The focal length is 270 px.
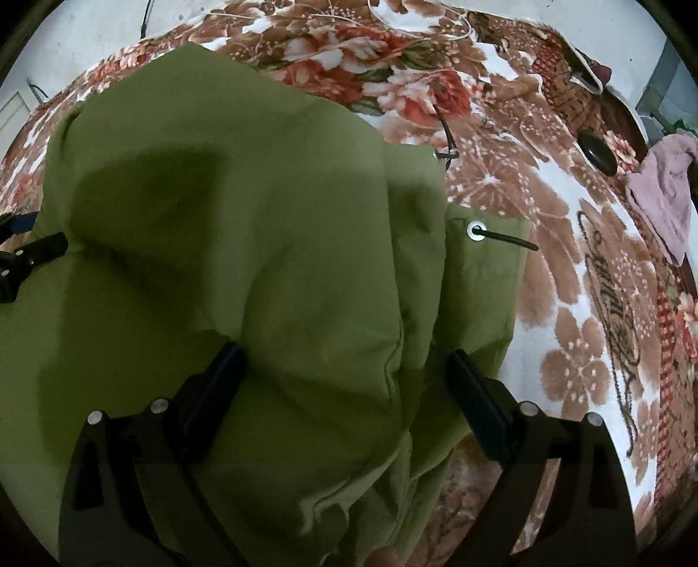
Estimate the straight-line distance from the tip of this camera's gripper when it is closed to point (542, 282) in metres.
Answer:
0.134

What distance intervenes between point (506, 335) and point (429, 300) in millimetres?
47

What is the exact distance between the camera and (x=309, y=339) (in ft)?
0.304

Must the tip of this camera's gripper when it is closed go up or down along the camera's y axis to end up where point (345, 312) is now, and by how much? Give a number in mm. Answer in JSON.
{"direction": "up", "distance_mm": 27}

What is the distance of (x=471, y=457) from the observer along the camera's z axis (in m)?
0.100

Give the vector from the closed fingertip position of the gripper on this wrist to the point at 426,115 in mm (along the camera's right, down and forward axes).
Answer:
(70, -191, 75)

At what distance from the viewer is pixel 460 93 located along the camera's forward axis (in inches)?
9.07

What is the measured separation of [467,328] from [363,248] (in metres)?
0.058

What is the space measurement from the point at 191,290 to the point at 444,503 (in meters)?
0.155

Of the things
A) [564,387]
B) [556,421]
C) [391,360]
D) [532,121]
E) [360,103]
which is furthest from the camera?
[532,121]

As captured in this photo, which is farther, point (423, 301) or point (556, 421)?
point (423, 301)

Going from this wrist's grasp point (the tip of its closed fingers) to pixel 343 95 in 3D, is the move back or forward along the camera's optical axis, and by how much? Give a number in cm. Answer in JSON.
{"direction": "forward", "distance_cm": 9.4}

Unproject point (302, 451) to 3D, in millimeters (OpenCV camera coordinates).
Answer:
(-15, 55, 76)

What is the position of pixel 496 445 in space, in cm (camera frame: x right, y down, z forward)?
(4.5, 4.9, 6.2)

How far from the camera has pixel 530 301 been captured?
139 millimetres

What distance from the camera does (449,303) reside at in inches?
4.47

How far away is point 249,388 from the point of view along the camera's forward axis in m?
0.095

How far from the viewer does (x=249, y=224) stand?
0.104 meters

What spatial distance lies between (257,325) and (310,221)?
45mm

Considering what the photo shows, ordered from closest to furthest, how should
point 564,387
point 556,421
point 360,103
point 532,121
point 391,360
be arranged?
point 556,421, point 391,360, point 564,387, point 360,103, point 532,121

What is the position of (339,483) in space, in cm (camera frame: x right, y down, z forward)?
(-0.3, 6.5, 7.0)

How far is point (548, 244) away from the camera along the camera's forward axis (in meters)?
0.161

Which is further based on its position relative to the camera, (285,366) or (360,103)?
(360,103)

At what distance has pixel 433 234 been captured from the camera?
106 millimetres

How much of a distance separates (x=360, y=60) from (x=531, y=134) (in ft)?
0.760

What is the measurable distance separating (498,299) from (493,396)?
52mm

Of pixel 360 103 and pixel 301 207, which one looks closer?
pixel 301 207
